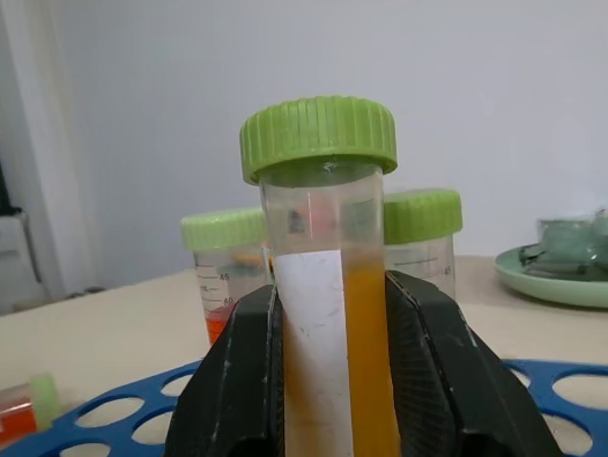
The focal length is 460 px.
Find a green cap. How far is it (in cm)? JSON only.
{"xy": [321, 126], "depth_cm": 8.4}
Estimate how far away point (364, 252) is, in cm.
8.8
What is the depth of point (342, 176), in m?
0.087
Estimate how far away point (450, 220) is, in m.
0.132
